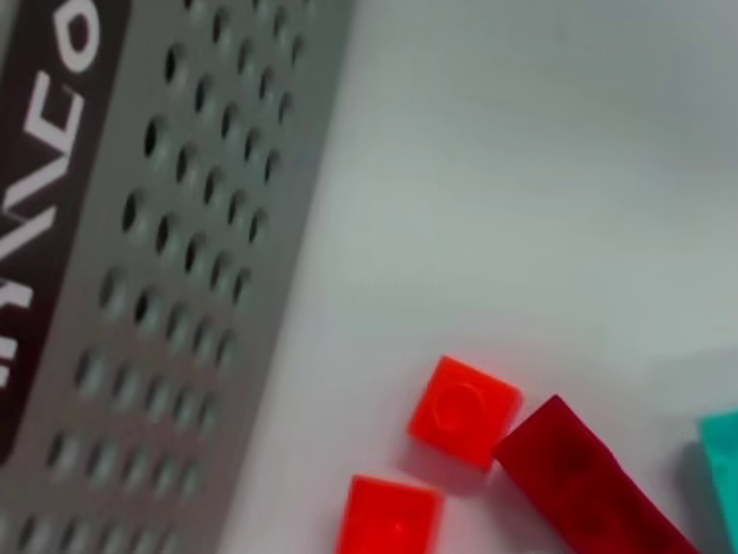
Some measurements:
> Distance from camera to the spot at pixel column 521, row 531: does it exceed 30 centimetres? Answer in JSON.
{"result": false}
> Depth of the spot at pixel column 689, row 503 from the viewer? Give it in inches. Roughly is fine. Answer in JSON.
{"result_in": 8}
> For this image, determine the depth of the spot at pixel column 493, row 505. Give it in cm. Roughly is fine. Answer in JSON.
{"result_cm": 21}
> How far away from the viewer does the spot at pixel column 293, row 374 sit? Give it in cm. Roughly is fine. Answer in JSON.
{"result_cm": 23}
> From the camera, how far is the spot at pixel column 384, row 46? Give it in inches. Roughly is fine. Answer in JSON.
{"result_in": 9}
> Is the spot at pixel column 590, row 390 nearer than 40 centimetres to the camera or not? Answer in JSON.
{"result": true}
